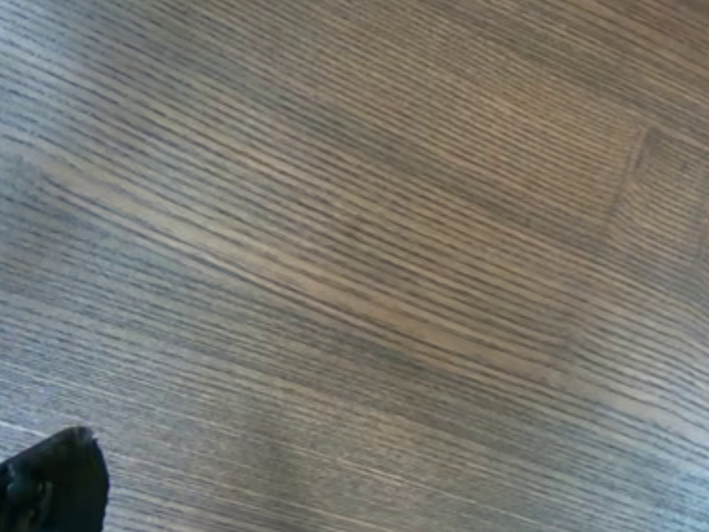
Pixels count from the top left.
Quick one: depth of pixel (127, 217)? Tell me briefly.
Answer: Pixel (127, 217) sits about 17.9 centimetres away.
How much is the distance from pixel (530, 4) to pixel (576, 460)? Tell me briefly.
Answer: Straight line: 14.9 centimetres.
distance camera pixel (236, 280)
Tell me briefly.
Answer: Close to 18.2 centimetres.
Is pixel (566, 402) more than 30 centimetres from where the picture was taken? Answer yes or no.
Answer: No.
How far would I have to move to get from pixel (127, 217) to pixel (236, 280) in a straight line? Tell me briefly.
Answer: They're about 3.4 centimetres apart.
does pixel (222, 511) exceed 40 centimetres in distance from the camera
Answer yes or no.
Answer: No.
